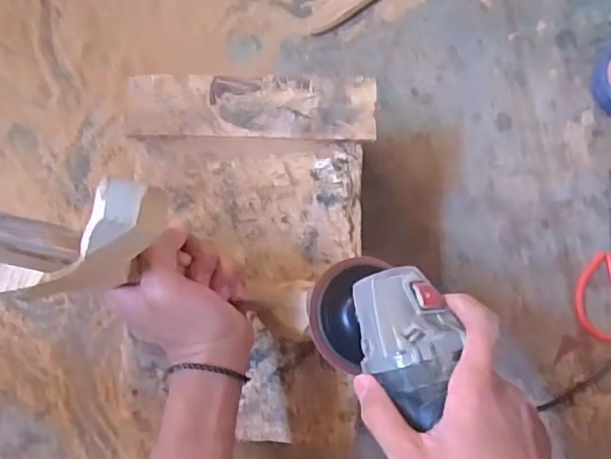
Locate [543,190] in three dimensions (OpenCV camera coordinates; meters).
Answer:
(0.281, -0.046, 0.670)

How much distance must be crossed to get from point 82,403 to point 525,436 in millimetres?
528

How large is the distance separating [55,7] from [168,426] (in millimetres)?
614

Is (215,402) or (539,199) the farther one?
(539,199)

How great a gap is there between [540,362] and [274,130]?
1.301ft

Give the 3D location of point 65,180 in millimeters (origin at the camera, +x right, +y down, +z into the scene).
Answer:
(-301, -61, 711)

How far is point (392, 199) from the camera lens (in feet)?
2.231

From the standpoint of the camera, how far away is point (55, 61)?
0.729m

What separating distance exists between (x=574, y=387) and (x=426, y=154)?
12.27 inches

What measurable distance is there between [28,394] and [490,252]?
57.6 cm

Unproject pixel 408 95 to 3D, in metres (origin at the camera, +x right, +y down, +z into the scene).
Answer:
(0.127, -0.165, 0.698)

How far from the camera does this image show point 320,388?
0.489m

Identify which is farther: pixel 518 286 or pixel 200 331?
pixel 518 286

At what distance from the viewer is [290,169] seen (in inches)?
20.54

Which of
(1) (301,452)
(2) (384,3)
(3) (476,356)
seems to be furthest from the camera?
(2) (384,3)

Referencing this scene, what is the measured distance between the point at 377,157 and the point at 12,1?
1.735 feet

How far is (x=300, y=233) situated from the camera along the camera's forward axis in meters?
0.513

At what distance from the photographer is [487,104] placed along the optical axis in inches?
27.17

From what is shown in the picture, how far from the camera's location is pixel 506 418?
33.3 cm

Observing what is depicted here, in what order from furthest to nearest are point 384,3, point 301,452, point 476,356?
point 384,3
point 301,452
point 476,356

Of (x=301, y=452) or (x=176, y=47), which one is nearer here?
(x=301, y=452)

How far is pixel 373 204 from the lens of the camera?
0.677 metres

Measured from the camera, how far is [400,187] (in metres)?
0.683
